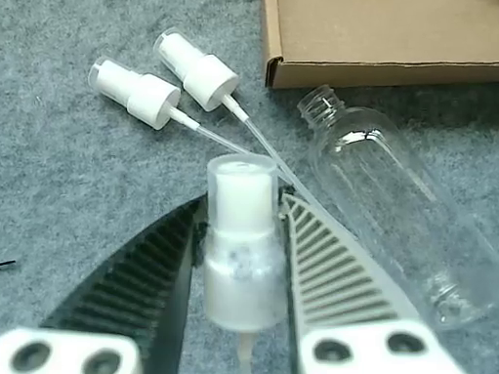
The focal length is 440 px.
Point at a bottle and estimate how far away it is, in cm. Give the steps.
Pixel: (401, 214)
Opposite edges: (306, 95), (482, 314)
Apparent size = sqrt((482 - 306)**2 + (314 - 95)**2) = 281 px
Physical size ~ 13.0 cm
Distance = focal length * physical size / apparent size = 440 * 13.0 / 281 = 20.4 cm
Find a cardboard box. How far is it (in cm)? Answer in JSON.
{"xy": [368, 6], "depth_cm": 22.6}
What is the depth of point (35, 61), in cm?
23.2
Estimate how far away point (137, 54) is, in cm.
23.0
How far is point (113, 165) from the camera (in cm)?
22.3
